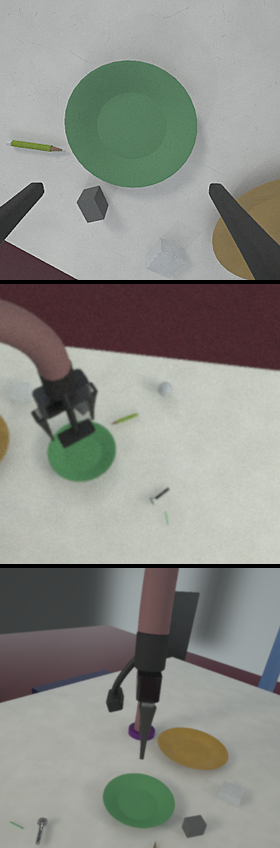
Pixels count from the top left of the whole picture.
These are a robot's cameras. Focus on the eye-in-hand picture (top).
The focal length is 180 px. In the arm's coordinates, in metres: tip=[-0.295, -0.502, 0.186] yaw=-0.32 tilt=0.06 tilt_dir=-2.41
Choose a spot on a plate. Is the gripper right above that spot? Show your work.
Plate: at (131, 123)
Going straight down, the gripper lands at: (140, 117)
Error right in the image ≈ -0.013 m
Error up in the image ≈ -0.009 m
Image right, in the arm's axes = (cos(yaw), sin(yaw)) = (cos(-0.32), sin(-0.32)) = (0.949, -0.315)
Image up, in the arm's axes = (-sin(yaw), cos(yaw)) = (0.315, 0.949)
Move = error right · image right + error up · image up = -0.013 · (0.949, -0.315) + (-0.009) · (0.315, 0.949) = (-0.015, -0.004) m
New position = tip + move = (-0.295, -0.502) + (-0.015, -0.004) = (-0.310, -0.506) m
Length of the move = √((-0.015)² + (-0.004)²) = 0.016 m
Lined up (within 0.02 m)? 0.016 < 0.02, so yes
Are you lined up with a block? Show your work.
Block: at (92, 204)
Going straight down, the gripper lands at: (140, 117)
Error right in the image ≈ -0.068 m
Error up in the image ≈ -0.122 m
Image right, in the arm's axes = (cos(yaw), sin(yaw)) = (cos(-0.32), sin(-0.32)) = (0.949, -0.315)
Image up, in the arm's axes = (-sin(yaw), cos(yaw)) = (0.315, 0.949)
Move = error right · image right + error up · image up = -0.068 · (0.949, -0.315) + (-0.122) · (0.315, 0.949) = (-0.103, -0.094) m
New position = tip + move = (-0.295, -0.502) + (-0.103, -0.094) = (-0.398, -0.596) m
Length of the move = √((-0.103)² + (-0.094)²) = 0.139 m
Lined up (within 0.02 m)? 0.139 ≥ 0.02, so no
